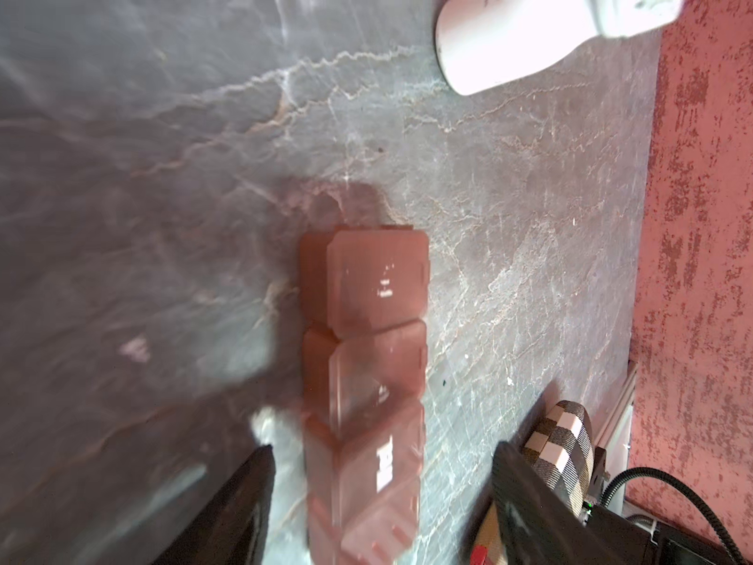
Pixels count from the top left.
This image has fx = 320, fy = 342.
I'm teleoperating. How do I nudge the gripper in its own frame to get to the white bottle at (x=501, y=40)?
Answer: 4.3 cm right, 10.8 cm up and 7.4 cm forward.
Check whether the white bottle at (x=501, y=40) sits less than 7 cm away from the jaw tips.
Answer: No.
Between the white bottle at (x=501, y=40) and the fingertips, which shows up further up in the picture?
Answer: The white bottle at (x=501, y=40).
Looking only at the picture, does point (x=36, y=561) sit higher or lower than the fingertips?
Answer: Lower.
